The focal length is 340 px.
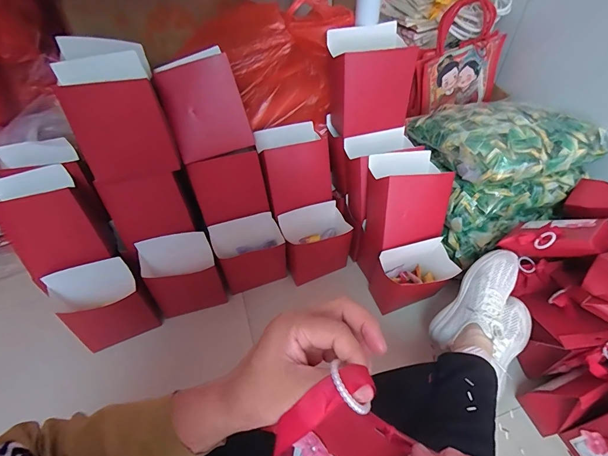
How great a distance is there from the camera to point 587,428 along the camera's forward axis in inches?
22.75

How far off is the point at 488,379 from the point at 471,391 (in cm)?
4.7

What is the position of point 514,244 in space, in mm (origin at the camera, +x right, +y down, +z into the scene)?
(399, 31, 625)

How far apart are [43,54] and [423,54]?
2.914ft

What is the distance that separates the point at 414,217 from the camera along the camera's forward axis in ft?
2.321

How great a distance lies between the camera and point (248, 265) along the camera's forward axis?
79.4 cm

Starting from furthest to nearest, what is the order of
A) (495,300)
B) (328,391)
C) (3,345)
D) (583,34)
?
(3,345) > (583,34) > (495,300) > (328,391)

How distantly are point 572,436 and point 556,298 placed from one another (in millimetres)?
258

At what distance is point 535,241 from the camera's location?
23.68 inches

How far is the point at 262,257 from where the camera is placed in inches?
31.29

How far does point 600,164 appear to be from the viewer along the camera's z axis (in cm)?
76.9

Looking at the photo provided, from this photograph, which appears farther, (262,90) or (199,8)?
(199,8)

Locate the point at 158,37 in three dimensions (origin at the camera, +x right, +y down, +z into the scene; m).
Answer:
(-0.354, -0.469, 0.863)

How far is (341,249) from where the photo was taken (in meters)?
0.838

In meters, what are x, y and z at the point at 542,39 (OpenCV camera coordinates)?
(0.647, -0.510, 0.891)

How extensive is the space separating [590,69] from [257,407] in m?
1.050

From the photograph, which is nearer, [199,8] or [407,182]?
[407,182]

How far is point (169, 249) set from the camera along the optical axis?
803 mm

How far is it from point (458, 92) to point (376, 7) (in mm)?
446

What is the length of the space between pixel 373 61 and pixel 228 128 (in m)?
0.310

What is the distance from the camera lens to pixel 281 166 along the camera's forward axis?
77.3cm

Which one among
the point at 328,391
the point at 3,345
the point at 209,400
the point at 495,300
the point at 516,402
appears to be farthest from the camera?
the point at 3,345

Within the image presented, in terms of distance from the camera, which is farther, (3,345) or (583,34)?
(3,345)
